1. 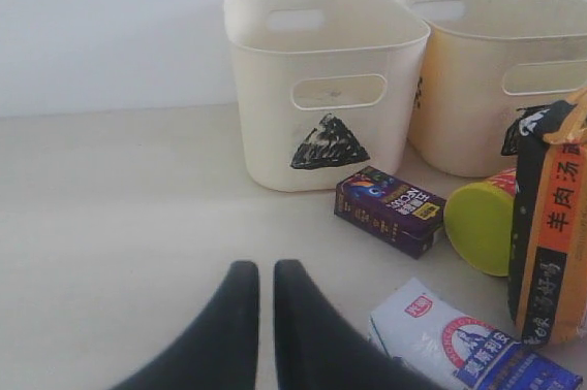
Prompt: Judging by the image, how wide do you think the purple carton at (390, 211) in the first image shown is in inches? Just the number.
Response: 2.1

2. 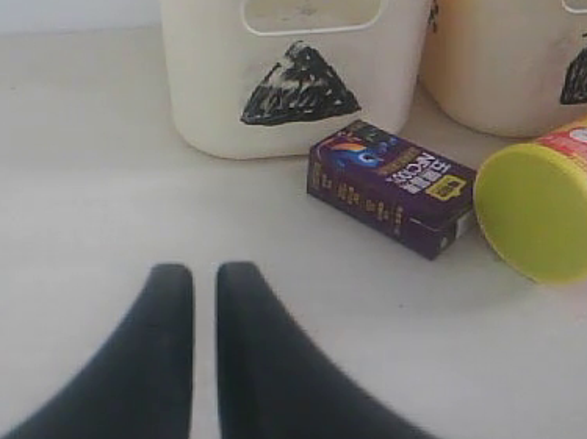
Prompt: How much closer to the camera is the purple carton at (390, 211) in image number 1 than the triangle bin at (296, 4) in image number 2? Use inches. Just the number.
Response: 2.6

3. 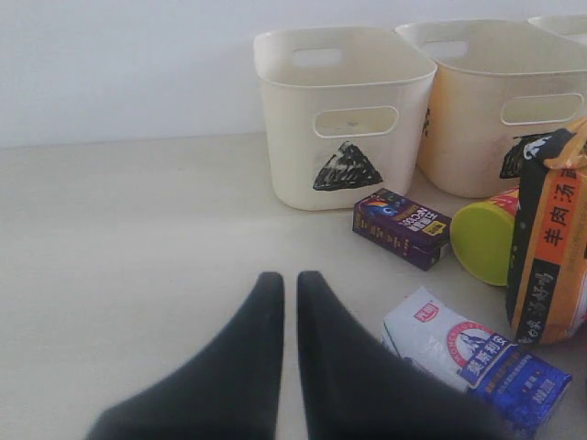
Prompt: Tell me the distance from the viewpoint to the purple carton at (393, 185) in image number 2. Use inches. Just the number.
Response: 15.8

